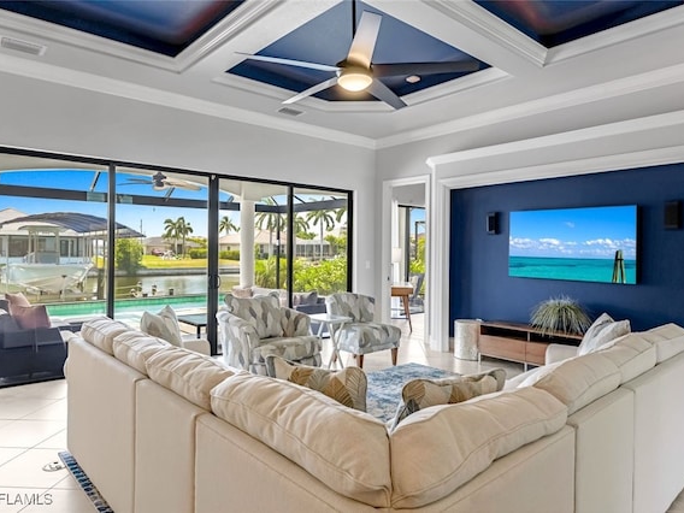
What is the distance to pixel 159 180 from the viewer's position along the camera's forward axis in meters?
5.53

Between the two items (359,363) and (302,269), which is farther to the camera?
(302,269)

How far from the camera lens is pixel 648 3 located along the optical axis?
3.54 meters

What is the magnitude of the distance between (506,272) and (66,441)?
474 centimetres

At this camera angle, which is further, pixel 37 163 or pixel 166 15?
pixel 37 163

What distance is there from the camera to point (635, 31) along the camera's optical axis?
147 inches

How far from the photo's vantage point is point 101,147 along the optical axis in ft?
16.4

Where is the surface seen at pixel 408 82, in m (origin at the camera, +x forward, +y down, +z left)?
(5.37, -1.96, -0.75)

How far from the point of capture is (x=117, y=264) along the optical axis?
522 cm

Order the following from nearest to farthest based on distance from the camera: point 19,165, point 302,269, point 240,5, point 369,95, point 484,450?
point 484,450 < point 240,5 < point 19,165 < point 369,95 < point 302,269

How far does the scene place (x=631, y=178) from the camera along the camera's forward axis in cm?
473

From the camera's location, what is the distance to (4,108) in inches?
175

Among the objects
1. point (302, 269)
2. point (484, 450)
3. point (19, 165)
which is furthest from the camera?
point (302, 269)

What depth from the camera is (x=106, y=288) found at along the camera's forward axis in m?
5.15

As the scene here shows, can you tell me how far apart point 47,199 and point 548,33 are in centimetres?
493

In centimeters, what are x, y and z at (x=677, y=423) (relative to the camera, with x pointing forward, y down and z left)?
(238, 84, -170)

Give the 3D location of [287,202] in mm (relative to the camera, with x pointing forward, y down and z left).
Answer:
(6693, -747, 760)

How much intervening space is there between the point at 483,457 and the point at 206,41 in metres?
4.03

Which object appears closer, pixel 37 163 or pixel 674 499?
pixel 674 499

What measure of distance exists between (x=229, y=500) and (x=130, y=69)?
447 centimetres

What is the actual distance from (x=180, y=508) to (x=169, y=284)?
4.34 metres

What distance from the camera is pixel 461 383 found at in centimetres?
164

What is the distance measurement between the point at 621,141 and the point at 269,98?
12.3ft
